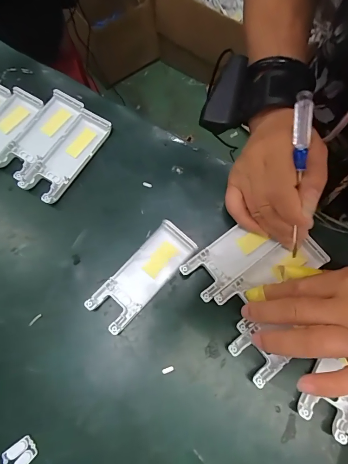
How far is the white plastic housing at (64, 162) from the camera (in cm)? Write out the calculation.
Opposite edges: (105, 119), (41, 200)
Actual size ≈ 10.5 cm
Size in pixels = sqrt((105 - 41)^2 + (200 - 119)^2) = 103 px
Focal length ≈ 310 px
Depth = focal length * actual size / size in pixels = 310 * 10.5 / 103 = 31.6 cm
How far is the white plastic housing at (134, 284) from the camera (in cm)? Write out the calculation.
Opposite edges: (193, 241), (108, 329)
Actual size ≈ 11.1 cm
Size in pixels = sqrt((193 - 108)^2 + (329 - 241)^2) = 122 px
Depth = focal length * actual size / size in pixels = 310 * 11.1 / 122 = 28.2 cm
